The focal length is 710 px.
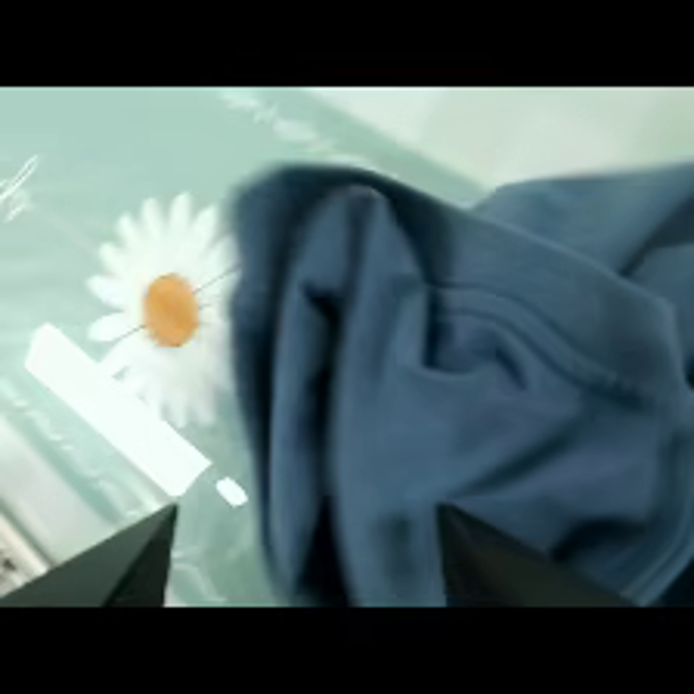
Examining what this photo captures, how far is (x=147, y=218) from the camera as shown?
40.4 cm

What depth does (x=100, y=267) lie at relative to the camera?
1.400 feet

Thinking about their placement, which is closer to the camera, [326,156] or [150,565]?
[150,565]

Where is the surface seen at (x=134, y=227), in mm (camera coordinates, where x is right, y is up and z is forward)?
(-96, 91, 410)

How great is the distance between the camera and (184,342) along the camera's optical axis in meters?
0.395

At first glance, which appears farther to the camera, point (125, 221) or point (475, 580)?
point (125, 221)

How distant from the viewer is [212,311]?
38.3cm

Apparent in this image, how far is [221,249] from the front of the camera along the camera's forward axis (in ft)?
1.237

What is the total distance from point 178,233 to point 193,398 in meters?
0.091

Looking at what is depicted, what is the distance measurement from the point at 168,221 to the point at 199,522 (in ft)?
0.555

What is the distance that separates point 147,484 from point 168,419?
0.044 m

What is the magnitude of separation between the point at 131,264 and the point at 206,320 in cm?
6.4

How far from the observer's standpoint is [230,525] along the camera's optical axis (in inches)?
15.22

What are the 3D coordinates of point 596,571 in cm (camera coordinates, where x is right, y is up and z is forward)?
(11.5, -7.3, 27.7)

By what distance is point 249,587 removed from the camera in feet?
1.257

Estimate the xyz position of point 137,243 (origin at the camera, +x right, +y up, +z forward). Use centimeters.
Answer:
(-9.4, 8.2, 40.9)

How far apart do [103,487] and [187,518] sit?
68 millimetres

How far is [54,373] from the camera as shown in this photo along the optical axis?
0.455 metres

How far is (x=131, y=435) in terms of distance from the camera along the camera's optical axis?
0.422 metres

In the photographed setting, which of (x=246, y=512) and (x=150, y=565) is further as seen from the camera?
(x=246, y=512)

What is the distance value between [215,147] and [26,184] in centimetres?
15.5
